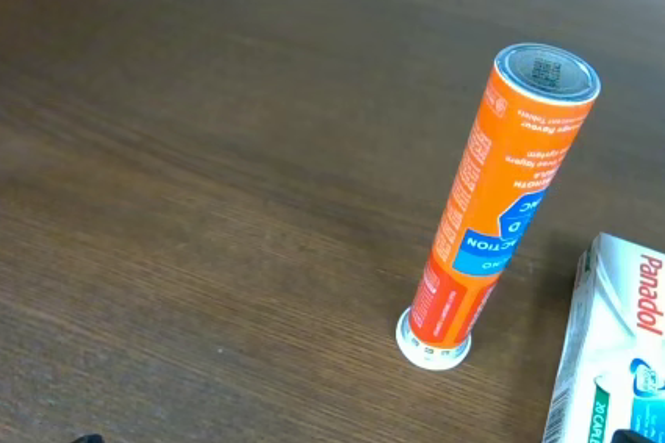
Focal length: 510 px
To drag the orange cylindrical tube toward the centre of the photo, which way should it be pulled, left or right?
left
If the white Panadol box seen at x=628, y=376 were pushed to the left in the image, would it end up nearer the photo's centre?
yes
